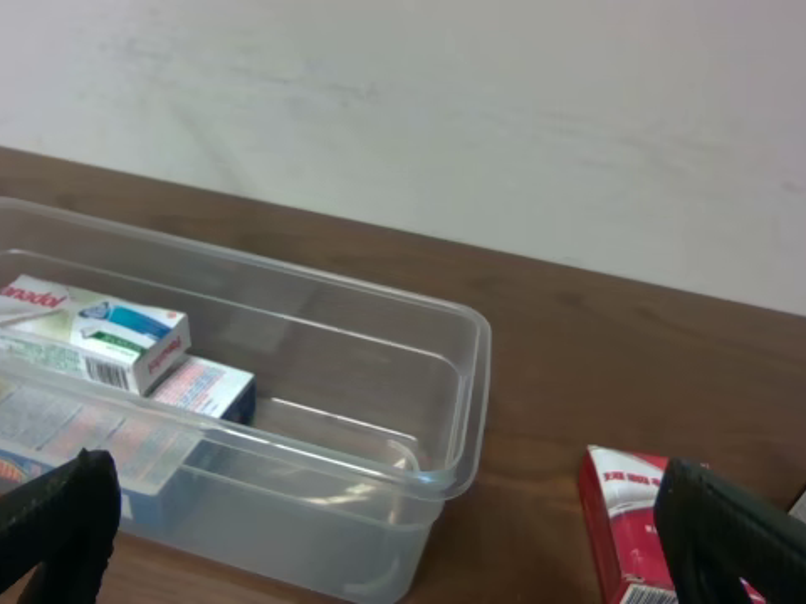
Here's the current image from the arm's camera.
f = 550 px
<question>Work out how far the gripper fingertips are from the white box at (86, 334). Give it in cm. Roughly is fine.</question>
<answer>About 25 cm.</answer>
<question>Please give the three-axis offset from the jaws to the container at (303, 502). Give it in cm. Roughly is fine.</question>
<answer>About 3 cm left, 9 cm down and 9 cm forward.</answer>
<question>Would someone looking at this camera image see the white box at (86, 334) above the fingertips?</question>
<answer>Yes.</answer>
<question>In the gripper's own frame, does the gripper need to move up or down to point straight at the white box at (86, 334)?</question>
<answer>To aim directly at the white box at (86, 334), the end effector must shift, in its own frame, down.</answer>
